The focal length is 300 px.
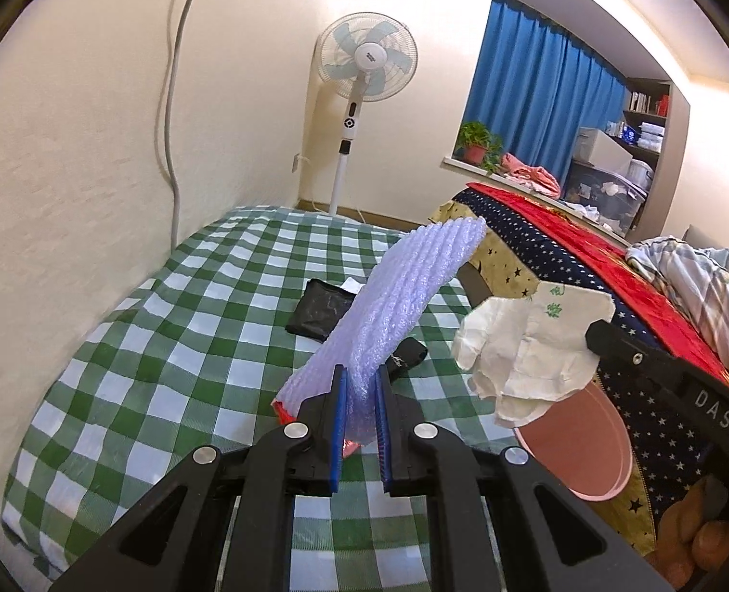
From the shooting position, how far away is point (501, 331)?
0.18 metres

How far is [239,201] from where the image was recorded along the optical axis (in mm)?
664

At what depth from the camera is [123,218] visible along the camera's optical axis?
25.2 centimetres

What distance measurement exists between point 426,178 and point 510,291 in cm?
108.9

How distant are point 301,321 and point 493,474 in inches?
11.08

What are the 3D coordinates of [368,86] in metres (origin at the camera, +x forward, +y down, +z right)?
(1.079, -0.927, 0.018)

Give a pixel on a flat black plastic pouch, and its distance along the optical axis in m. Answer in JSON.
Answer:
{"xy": [321, 309], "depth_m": 0.332}

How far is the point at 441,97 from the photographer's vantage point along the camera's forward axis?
1.30m

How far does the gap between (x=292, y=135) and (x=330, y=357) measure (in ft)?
3.84

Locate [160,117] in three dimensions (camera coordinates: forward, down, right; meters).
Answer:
(0.257, -0.228, -0.257)

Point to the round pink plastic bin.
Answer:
[598,448]

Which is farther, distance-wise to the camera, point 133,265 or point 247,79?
point 247,79

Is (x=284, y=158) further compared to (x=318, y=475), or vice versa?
(x=284, y=158)

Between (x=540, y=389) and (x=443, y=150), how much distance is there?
1.62 m

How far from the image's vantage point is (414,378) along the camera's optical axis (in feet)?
0.99

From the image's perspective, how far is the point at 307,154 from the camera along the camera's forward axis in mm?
1460

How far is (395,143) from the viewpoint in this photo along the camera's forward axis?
1.44 m

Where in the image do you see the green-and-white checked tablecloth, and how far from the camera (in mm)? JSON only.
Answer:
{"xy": [169, 361], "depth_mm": 226}

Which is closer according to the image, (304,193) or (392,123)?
(392,123)

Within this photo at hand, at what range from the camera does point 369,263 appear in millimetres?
519

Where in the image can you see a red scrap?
[281,412]
